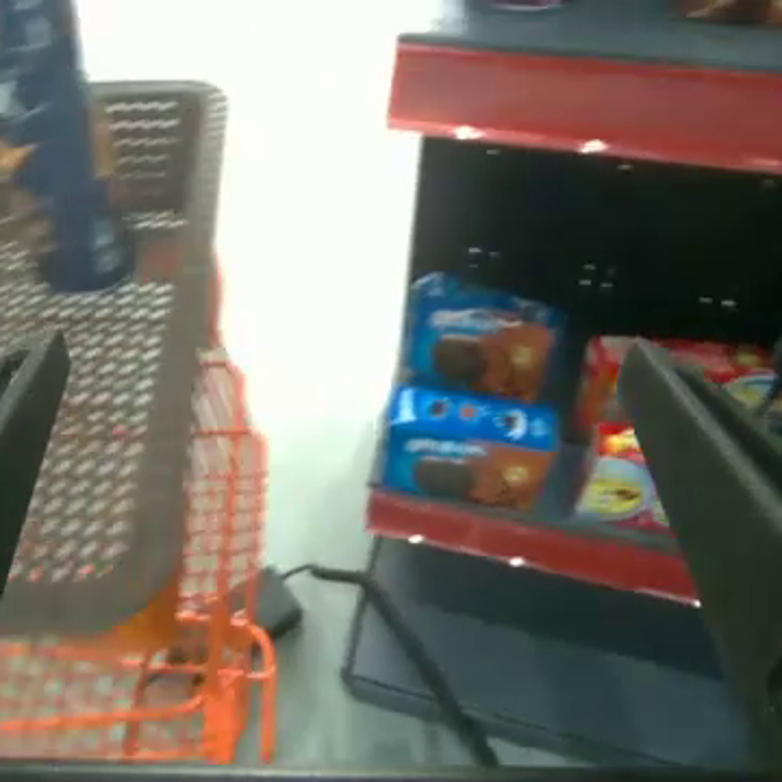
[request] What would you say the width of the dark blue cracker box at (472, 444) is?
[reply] 12.9cm wide.
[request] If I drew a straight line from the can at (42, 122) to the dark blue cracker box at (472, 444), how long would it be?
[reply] I'd say 38.5cm.
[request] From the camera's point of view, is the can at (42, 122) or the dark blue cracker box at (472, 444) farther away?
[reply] I think the dark blue cracker box.
